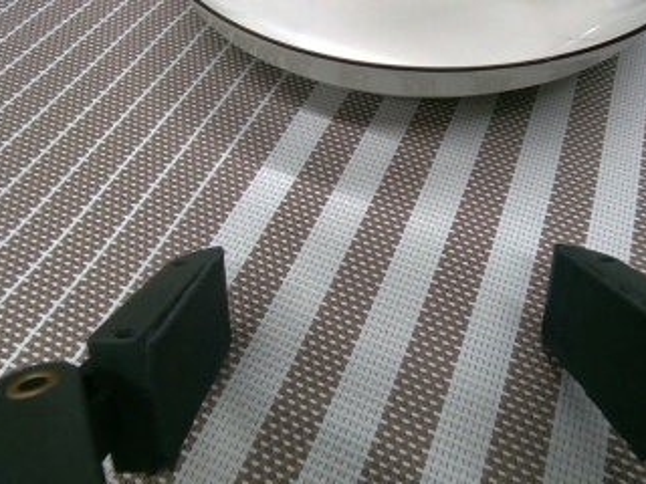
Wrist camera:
> For this image, determine the depth of the point at [156, 313].
A) 0.066 m
B) 0.018 m
C) 0.035 m
D) 0.010 m
A)
> What depth would a depth sensor at the camera report for the plate @ [439, 39]?
A) 0.297 m
B) 0.072 m
C) 0.146 m
C)
> Please verify whether the lens is less than 0.2 m from the point at [79, 343].
A) No
B) Yes
B)
> Where along the depth axis is the point at [176, 99], counting from the camera?
A) 0.075 m
B) 0.145 m
B)
> Tell me: the point at [493, 335] or the point at [114, 41], which is nearer the camera?
A) the point at [114, 41]
B) the point at [493, 335]
B)
> How far away does the point at [305, 398] sit from the point where this was shot?
A) 0.096 m
B) 0.061 m
A)
